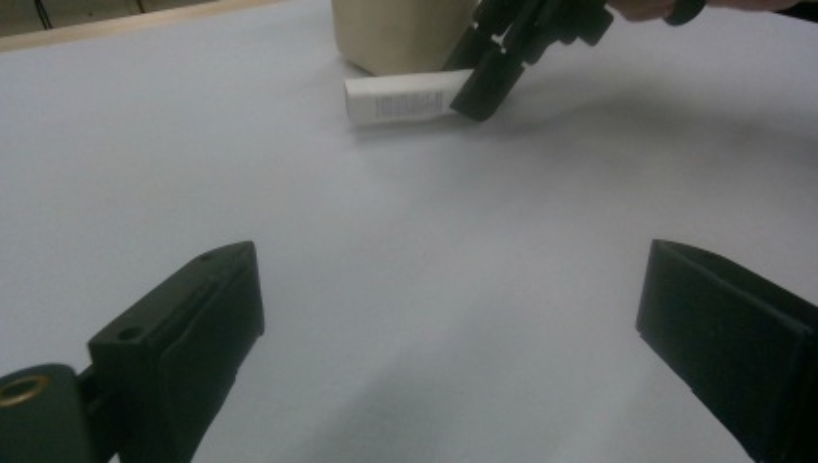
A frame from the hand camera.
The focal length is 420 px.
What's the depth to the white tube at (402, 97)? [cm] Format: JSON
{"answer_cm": 23.2}

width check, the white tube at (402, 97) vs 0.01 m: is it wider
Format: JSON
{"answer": true}

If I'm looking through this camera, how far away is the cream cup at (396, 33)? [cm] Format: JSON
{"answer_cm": 25.5}

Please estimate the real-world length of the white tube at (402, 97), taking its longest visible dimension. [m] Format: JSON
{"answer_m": 0.061}

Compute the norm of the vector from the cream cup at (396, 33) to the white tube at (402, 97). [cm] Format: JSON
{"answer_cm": 5.2}

